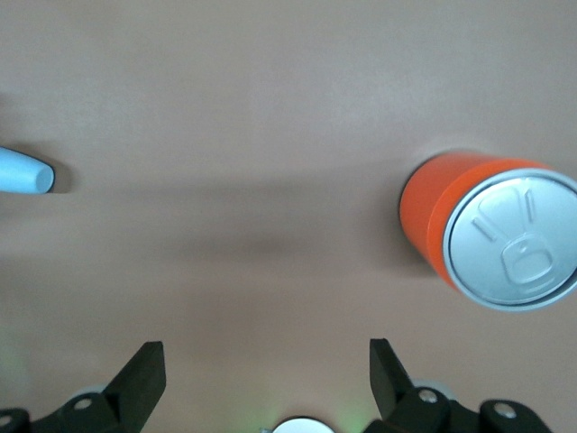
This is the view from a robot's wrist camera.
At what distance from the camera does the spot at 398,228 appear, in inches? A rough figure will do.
24 in
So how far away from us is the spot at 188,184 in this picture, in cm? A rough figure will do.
62 cm
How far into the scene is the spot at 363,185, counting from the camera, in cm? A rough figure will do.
59 cm
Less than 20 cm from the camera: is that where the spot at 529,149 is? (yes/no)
No
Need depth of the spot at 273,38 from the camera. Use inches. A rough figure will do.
22 in
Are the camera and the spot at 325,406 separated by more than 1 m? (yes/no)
No
